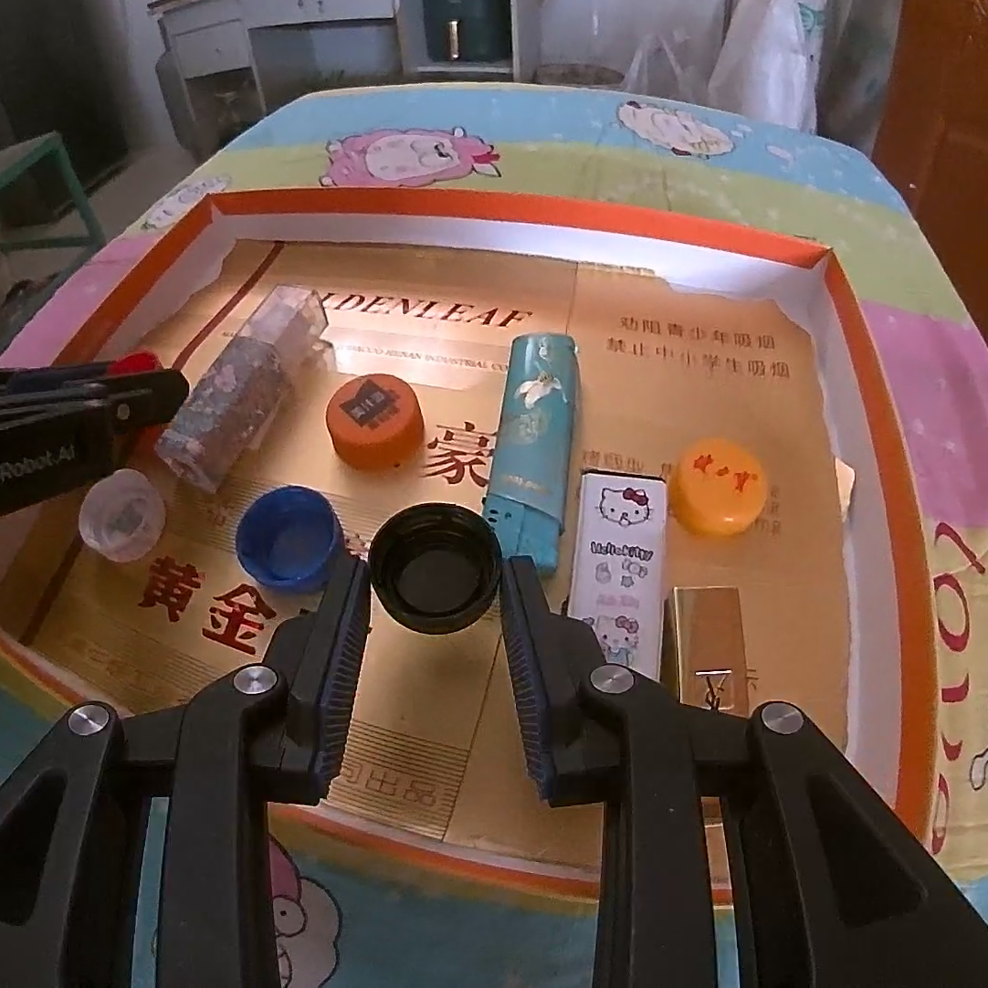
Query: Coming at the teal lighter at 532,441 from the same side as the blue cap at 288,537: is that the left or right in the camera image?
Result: Left
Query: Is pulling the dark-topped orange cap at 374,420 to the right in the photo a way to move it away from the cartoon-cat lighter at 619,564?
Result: No
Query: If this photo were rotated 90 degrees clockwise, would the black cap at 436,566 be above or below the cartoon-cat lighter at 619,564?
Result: Above
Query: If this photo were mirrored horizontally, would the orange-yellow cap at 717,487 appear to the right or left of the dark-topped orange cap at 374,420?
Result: Left
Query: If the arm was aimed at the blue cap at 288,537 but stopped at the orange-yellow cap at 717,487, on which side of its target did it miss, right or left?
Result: Right
